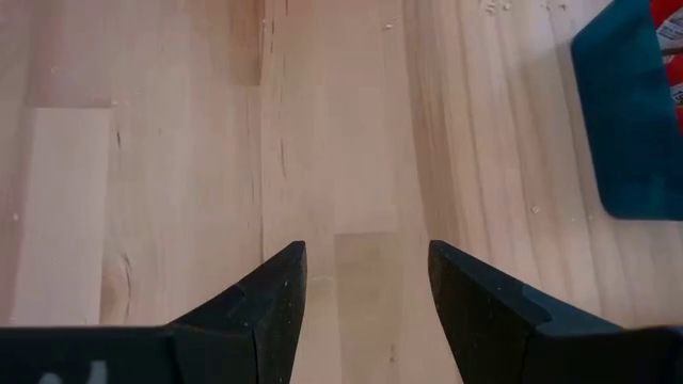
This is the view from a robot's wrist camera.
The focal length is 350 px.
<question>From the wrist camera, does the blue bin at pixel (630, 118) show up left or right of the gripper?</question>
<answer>Right!</answer>
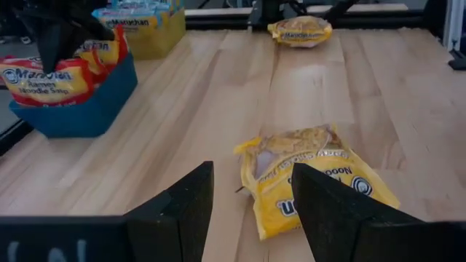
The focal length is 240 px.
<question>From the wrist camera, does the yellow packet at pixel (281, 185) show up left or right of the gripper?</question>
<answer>Right!</answer>
